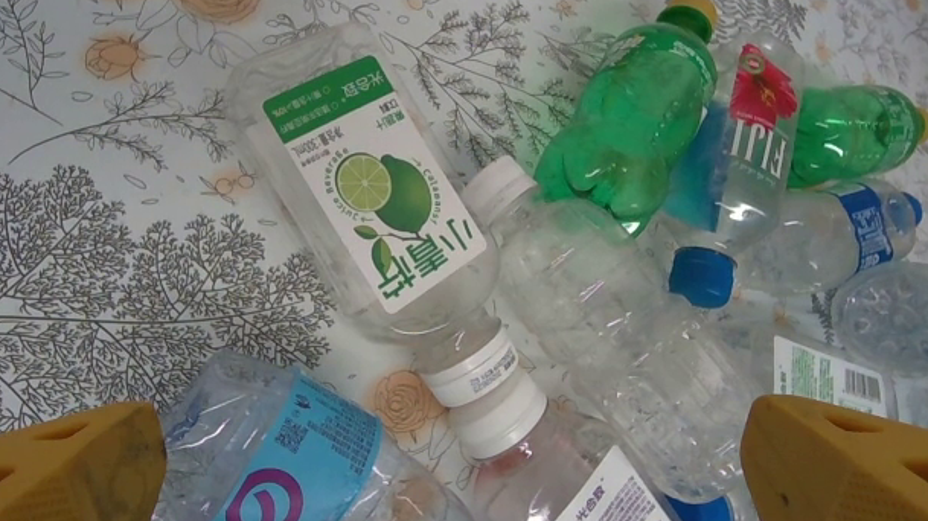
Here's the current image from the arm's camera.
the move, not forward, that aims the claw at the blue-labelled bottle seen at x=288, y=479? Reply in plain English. Needs 5.0 centimeters left and 8.6 centimeters down to point at the blue-labelled bottle seen at x=288, y=479.
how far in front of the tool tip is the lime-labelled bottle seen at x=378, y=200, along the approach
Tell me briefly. About 14.2 centimeters.
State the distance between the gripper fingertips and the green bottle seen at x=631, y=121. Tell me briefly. The green bottle seen at x=631, y=121 is 22.1 centimeters away.
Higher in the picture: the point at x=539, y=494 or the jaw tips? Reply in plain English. In the picture, the jaw tips appear higher than the point at x=539, y=494.
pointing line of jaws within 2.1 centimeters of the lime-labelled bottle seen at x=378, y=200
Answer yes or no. No
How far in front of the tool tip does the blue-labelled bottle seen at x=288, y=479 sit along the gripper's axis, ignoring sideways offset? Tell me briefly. 6.2 centimeters more.
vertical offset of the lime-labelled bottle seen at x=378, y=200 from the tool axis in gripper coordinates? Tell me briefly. Move the gripper 2.6 centimeters down.
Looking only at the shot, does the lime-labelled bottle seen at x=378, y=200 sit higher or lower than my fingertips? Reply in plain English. The lime-labelled bottle seen at x=378, y=200 is higher in the shot.
